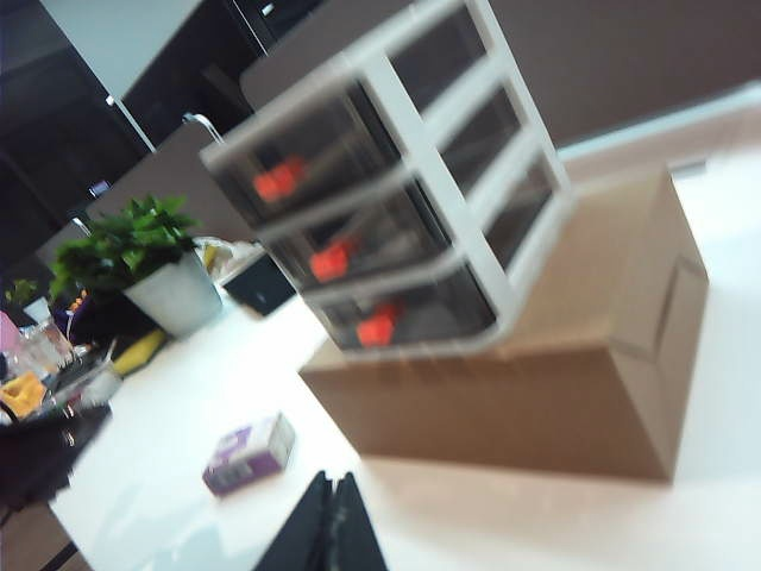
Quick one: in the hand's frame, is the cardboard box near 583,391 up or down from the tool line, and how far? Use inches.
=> Down 4.1 inches.
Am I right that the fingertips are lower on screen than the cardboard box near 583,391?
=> Yes.
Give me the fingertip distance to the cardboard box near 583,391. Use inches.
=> 8.1 inches.
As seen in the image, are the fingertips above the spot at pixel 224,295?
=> No.
